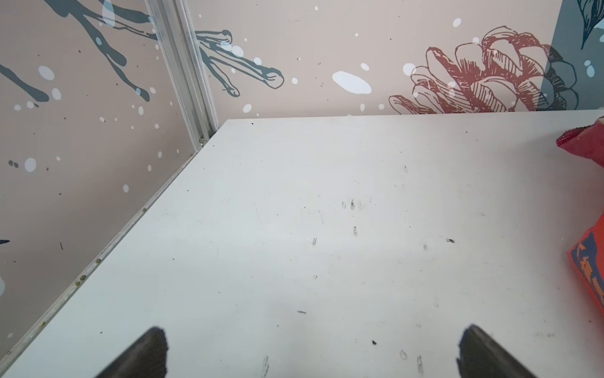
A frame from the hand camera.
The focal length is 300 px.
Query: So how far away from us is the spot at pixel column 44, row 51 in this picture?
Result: roughly 30.5 cm
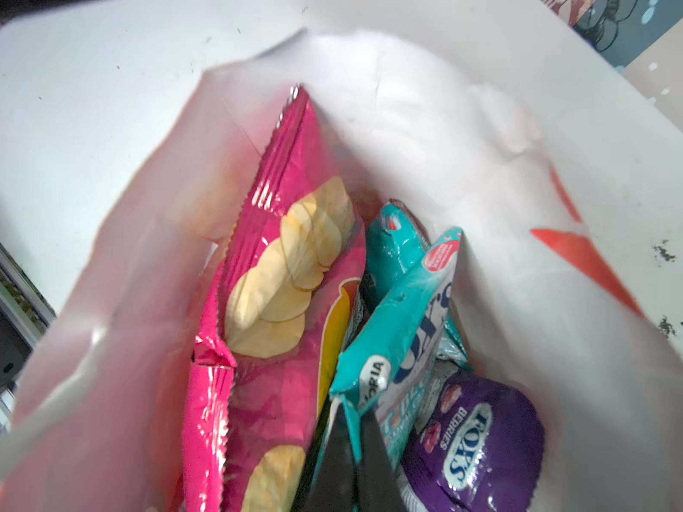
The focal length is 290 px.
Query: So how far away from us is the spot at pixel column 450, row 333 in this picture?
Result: roughly 18.9 cm
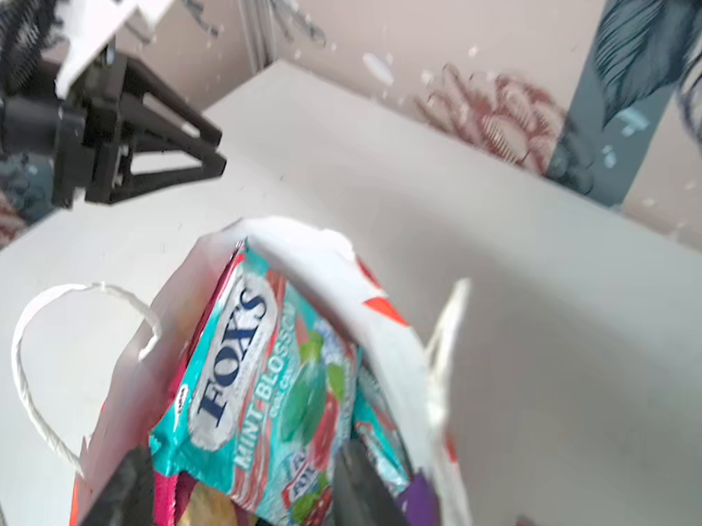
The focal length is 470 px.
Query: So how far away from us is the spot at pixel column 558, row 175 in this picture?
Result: roughly 67.6 cm
